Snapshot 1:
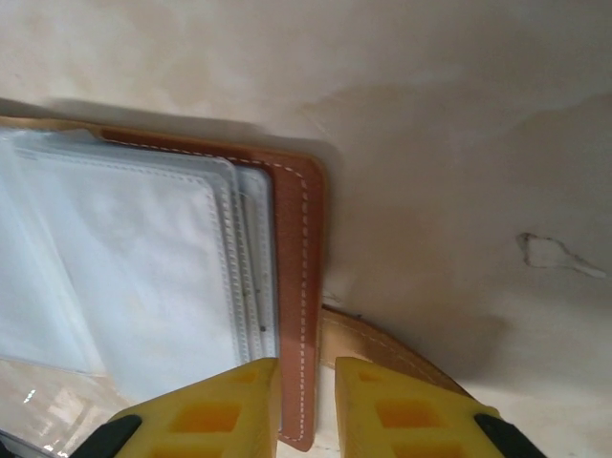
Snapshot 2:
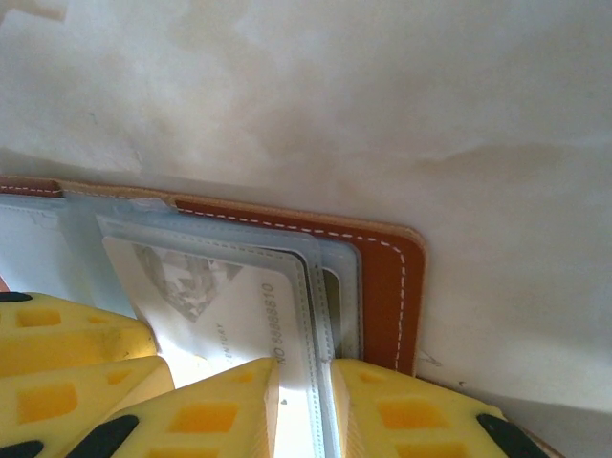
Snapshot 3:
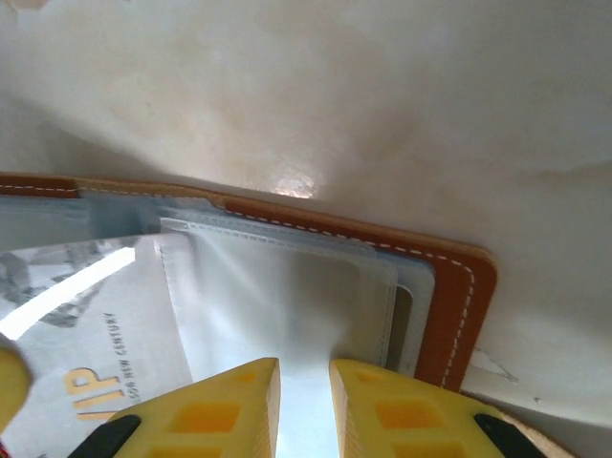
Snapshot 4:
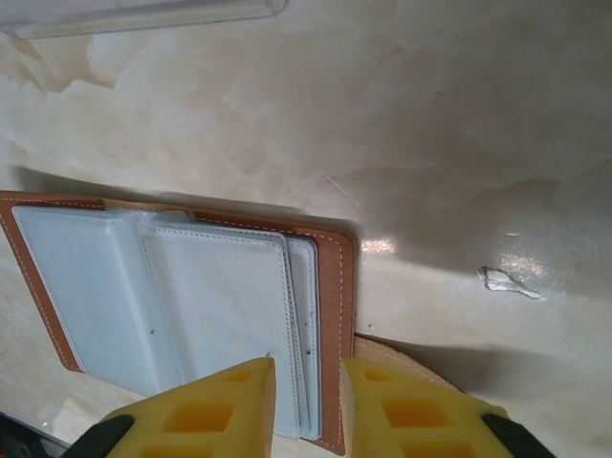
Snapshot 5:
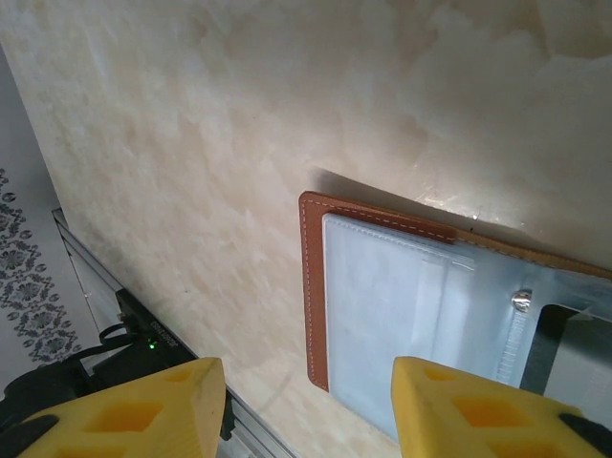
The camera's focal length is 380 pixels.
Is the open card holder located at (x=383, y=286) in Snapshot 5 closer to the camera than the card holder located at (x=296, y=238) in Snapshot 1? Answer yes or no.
no

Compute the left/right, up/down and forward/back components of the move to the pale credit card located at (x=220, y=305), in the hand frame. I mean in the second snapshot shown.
left by 2.2 centimetres / up by 1.5 centimetres / forward by 0.8 centimetres

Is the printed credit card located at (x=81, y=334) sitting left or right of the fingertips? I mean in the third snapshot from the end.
left

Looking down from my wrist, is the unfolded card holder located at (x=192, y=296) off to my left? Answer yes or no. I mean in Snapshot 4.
yes

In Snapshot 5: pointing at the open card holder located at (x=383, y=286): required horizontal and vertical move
right by 2.5 centimetres / up by 0.2 centimetres

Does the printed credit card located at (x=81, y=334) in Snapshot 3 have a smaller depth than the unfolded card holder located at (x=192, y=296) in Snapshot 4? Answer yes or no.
yes

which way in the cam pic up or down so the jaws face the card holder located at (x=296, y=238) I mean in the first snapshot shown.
up

